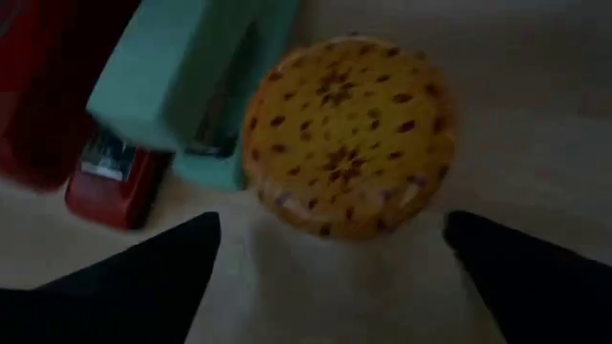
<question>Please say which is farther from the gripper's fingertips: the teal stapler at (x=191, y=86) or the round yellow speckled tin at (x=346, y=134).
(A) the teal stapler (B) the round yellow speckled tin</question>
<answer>A</answer>
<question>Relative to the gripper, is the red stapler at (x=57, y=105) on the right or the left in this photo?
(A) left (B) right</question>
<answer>A</answer>
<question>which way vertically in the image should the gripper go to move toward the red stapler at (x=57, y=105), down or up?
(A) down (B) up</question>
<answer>B</answer>
